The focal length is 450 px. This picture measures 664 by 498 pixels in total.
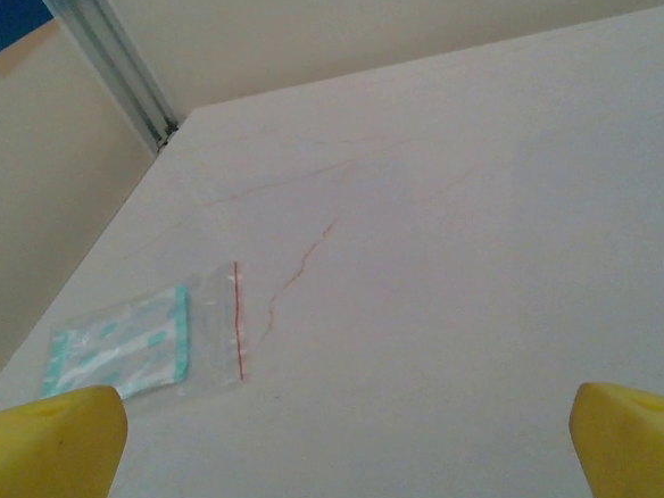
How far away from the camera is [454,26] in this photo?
0.418m

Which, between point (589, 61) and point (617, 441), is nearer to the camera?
point (617, 441)

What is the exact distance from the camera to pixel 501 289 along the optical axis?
0.214m

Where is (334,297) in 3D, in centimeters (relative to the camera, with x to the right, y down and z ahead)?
(0.2, 2.6, 24.2)

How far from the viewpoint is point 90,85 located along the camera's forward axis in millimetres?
461

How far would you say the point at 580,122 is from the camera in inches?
11.17

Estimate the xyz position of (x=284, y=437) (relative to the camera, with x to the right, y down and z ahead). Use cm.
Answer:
(-2.0, 8.1, 19.5)

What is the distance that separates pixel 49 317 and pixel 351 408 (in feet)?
0.771

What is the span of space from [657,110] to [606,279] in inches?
5.60

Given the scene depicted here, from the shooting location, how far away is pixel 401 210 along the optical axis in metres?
0.276

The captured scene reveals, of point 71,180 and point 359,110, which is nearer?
point 359,110

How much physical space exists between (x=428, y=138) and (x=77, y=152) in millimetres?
341

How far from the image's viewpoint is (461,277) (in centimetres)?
22.6

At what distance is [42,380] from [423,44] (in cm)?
41.8

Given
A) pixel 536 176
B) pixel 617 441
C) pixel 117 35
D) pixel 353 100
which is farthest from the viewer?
pixel 117 35

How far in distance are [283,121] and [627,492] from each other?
1.265ft

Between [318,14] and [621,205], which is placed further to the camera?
[318,14]

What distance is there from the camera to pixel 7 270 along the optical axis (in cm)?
36.3

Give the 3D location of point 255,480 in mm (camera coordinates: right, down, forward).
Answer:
(-32, 95, 185)

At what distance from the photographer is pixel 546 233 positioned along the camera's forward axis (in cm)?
22.9

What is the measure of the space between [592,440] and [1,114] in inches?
18.02

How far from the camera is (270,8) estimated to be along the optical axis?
433mm

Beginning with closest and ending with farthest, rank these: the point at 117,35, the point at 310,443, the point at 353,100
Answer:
1. the point at 310,443
2. the point at 353,100
3. the point at 117,35
